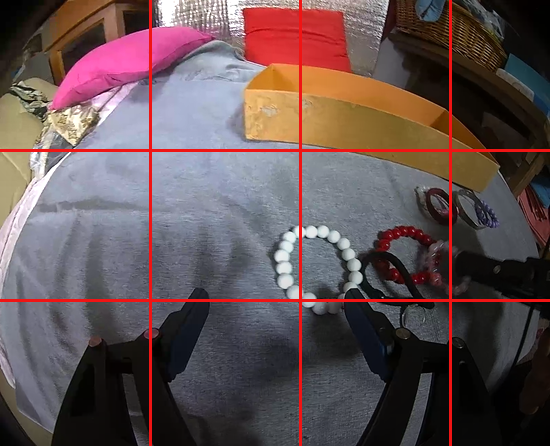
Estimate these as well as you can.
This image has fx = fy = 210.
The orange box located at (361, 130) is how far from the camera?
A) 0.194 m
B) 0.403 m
A) 0.194 m
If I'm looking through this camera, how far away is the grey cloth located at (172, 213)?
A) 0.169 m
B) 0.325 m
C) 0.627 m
A) 0.169 m
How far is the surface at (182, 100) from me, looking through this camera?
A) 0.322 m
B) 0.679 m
A) 0.322 m
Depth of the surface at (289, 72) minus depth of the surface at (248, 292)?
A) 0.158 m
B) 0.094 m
A) 0.158 m
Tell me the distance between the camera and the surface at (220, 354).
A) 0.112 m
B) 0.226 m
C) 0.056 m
A) 0.112 m
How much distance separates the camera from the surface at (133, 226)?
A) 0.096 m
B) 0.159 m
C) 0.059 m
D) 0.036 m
B) 0.159 m
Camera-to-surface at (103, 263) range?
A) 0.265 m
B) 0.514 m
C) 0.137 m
C) 0.137 m
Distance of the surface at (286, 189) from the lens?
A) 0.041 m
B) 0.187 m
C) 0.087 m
B) 0.187 m
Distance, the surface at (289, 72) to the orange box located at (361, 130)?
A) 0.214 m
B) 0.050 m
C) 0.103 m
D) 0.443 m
A) 0.214 m
